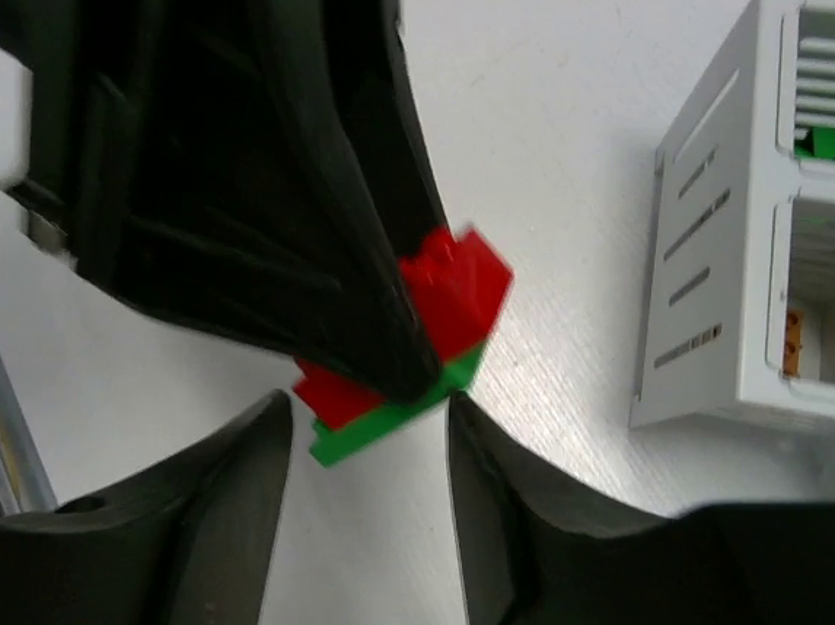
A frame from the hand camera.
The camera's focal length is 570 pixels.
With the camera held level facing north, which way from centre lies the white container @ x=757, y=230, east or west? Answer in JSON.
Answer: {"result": "east"}
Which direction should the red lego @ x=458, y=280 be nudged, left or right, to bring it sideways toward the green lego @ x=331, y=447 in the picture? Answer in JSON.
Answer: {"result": "left"}
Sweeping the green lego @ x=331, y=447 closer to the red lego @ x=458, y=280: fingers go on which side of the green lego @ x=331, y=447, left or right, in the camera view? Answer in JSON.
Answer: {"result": "left"}
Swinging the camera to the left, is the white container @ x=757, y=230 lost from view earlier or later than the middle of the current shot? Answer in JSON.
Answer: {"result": "earlier"}
